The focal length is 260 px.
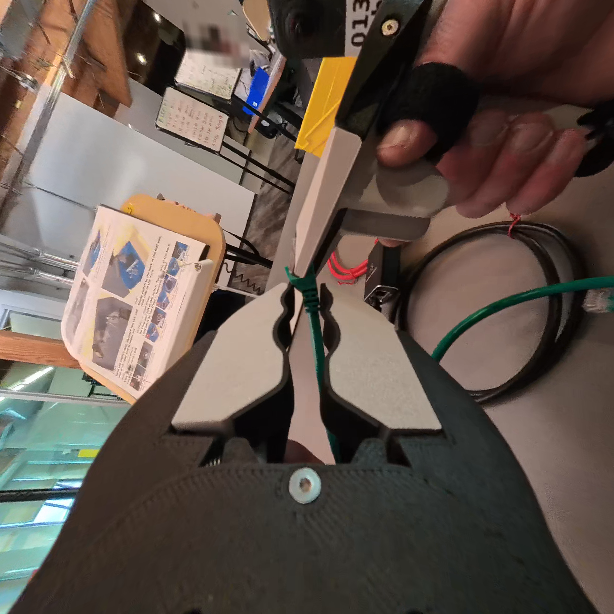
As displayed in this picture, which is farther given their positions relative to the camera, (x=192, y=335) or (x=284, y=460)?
(x=192, y=335)

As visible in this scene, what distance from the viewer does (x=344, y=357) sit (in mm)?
82

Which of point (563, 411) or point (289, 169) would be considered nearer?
point (563, 411)

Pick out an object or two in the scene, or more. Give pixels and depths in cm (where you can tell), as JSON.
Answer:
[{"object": "grey table", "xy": [548, 432], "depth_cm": 14.7}, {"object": "small black switch", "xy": [378, 282], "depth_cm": 24.4}, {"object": "green cord", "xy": [315, 332]}, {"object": "red cord", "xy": [345, 269]}]

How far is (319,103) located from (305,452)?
1.558 ft

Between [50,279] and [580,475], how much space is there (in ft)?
15.445

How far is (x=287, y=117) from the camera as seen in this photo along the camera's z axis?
2.189 m

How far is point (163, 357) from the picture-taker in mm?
393

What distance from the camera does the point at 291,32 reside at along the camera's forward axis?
0.159 meters

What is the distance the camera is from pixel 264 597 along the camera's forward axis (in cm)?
3.7

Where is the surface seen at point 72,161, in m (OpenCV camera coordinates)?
(-3.249, -2.006, 3.563)

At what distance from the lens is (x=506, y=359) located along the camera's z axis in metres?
0.174

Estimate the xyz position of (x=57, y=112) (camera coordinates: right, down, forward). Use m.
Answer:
(-3.356, -2.624, 3.468)

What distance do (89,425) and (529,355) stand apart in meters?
5.798

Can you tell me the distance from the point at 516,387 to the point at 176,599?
191 mm

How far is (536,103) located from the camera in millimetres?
119

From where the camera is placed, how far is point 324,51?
0.552ft
